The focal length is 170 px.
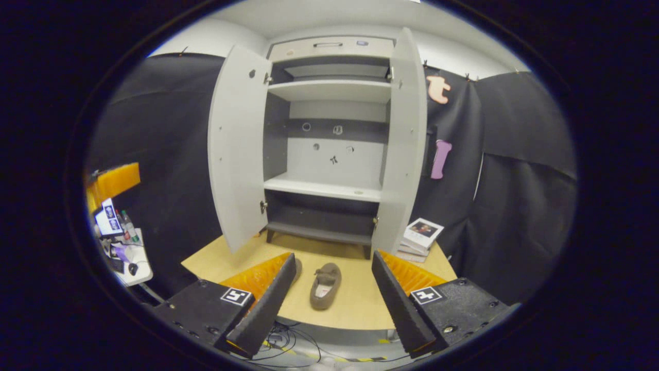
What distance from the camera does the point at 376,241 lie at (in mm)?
512

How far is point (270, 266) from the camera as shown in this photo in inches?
4.68

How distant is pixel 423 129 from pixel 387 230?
287 mm

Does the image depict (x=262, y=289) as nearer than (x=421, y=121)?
Yes

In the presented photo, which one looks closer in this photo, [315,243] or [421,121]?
[421,121]

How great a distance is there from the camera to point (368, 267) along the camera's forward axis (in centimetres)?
60.3

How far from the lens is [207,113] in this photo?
0.655 meters

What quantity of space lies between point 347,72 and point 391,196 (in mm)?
710

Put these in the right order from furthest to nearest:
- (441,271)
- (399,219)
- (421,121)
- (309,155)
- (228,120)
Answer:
(309,155)
(441,271)
(228,120)
(399,219)
(421,121)

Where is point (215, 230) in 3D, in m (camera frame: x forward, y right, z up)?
(0.870, -0.767, -0.308)

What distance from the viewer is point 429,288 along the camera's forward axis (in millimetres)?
69

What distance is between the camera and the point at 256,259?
0.578 m

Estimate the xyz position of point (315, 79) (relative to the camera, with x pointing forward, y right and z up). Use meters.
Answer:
(0.678, -0.076, 0.651)

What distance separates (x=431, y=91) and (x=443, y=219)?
3.515ft

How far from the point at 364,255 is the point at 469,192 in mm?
948

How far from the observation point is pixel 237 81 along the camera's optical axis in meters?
0.323

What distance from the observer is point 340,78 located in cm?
66.1

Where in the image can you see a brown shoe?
[325, 292]
